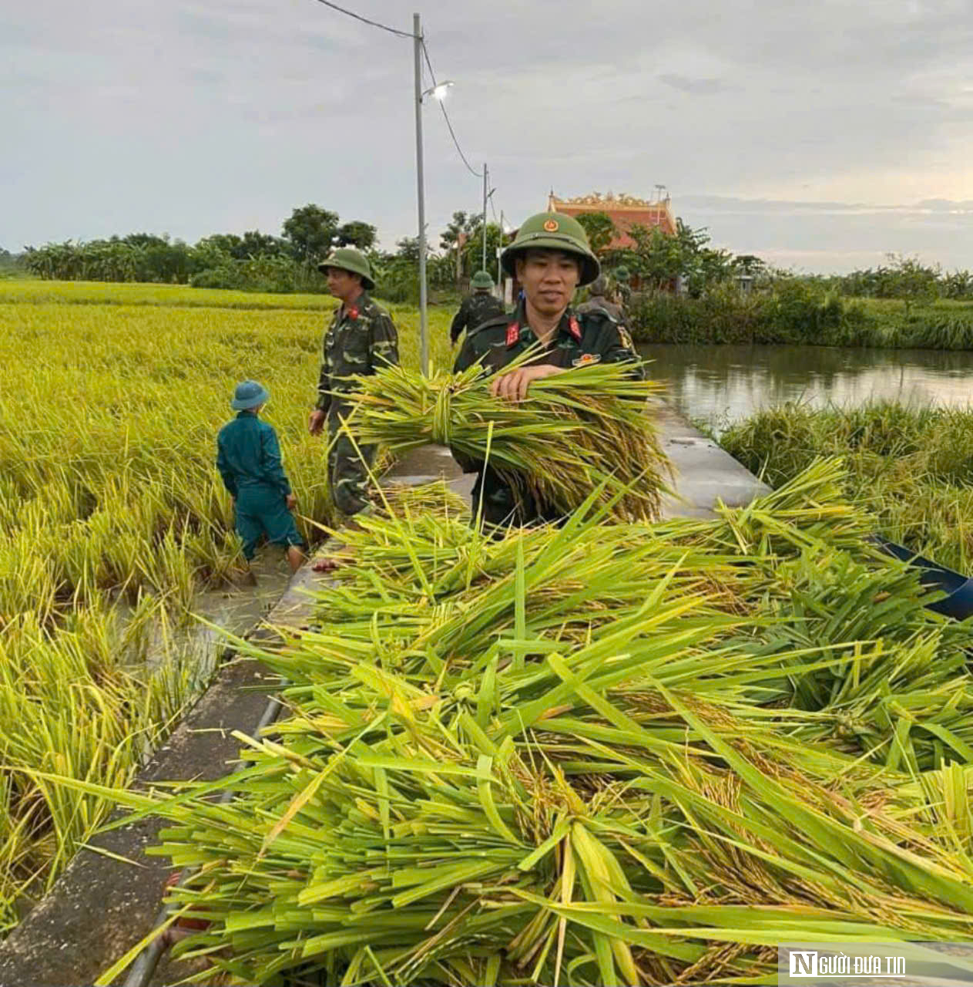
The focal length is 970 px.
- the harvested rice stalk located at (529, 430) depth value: 243 cm
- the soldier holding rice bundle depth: 281 cm
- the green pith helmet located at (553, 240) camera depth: 268 cm
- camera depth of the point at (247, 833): 152 cm
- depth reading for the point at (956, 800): 153 cm
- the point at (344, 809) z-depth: 150 cm
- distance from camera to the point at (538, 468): 247 cm
